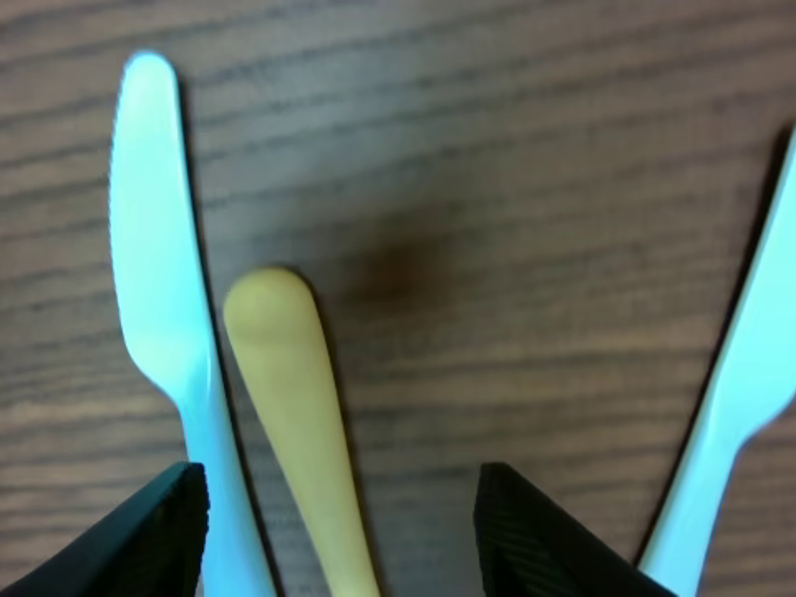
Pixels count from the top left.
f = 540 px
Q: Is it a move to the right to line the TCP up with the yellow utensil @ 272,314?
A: No
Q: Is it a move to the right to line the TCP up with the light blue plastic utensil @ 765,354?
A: Yes
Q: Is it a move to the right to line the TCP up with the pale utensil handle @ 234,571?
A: No
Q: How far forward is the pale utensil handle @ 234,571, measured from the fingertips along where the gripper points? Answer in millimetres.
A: 30 millimetres
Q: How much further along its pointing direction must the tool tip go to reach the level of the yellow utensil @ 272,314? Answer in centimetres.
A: 4.9 centimetres
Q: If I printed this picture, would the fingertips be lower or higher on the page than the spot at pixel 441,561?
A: Higher
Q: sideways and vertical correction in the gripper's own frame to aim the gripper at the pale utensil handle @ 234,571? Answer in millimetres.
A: Left 26 millimetres, down 58 millimetres
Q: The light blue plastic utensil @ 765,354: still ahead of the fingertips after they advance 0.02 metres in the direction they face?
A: Yes
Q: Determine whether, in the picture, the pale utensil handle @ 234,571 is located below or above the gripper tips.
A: Below
